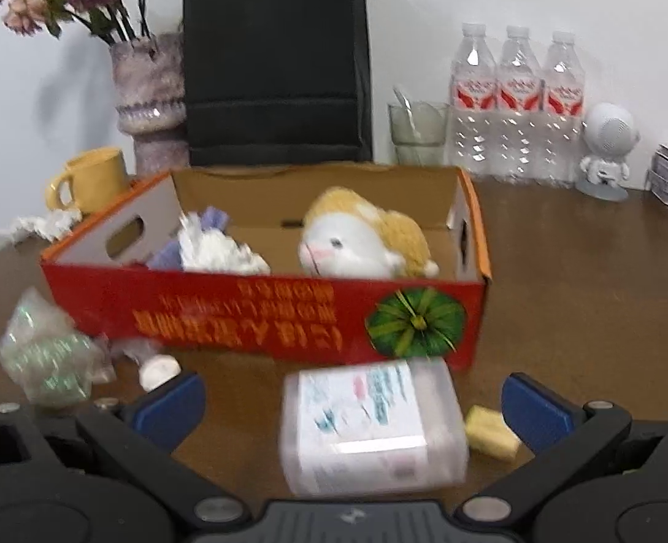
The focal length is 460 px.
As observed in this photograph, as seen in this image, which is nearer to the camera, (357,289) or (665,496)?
(665,496)

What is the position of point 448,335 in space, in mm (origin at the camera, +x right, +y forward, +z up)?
(68, 265, -38)

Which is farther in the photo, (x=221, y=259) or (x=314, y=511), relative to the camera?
(x=221, y=259)

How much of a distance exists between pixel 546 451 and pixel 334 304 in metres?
0.203

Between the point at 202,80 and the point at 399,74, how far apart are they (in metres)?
0.283

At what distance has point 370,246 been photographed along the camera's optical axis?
295 mm

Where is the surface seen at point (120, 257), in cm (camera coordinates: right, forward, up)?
(-20.7, 40.7, 1.3)

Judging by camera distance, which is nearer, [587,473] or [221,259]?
[587,473]

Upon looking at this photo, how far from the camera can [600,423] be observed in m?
0.076

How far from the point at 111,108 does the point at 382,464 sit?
82.5 centimetres

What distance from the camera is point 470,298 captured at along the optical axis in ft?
0.819

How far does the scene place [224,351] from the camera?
12.40 inches

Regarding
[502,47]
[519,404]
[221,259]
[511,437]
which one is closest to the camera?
[519,404]

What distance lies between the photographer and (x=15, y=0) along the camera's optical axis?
1.431ft

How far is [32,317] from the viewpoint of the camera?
249 mm

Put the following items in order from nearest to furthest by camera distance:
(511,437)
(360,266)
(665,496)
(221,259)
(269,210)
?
(665,496) → (511,437) → (360,266) → (221,259) → (269,210)

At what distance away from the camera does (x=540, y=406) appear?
0.346 ft

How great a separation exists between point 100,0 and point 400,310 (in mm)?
572

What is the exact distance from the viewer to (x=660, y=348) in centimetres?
27.6

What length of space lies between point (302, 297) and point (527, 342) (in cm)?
16.4

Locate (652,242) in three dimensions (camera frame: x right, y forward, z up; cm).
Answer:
(36.6, 43.1, 3.3)

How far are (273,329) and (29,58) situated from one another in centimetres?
91.4

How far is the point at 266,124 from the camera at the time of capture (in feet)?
1.918
